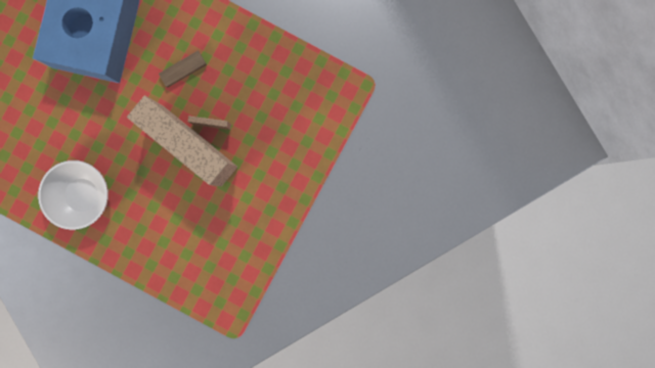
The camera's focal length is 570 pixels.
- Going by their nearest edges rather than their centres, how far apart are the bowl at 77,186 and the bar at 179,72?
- 14 cm
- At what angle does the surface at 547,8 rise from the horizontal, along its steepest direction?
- 90 deg
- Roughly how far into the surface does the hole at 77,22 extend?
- 3 cm
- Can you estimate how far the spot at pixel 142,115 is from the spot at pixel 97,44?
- 12 cm
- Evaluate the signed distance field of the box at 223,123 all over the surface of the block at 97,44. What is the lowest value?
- 11 cm
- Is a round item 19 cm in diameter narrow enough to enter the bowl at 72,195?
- no
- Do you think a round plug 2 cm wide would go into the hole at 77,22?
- yes
